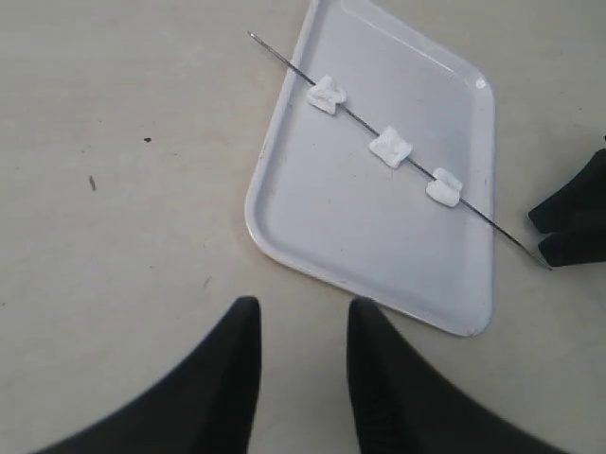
> Given 100 mm, is the skewer located at (360, 122) nearer the camera than that?
No.
> What's farther from the viewpoint: pixel (119, 281) or the tray located at (285, 237)?
Probably the tray located at (285, 237).
> whether pixel (429, 234) is farther from the viewer than pixel (128, 130)
Yes.
> Where along the depth axis is pixel (532, 18), counting from the camera?
About 553 mm from the camera.
> From where this photo was taken, how far away is pixel (156, 164)?
It's about 275 mm away.
> camera to pixel (499, 193) longer than camera to pixel (253, 328)?
Yes.
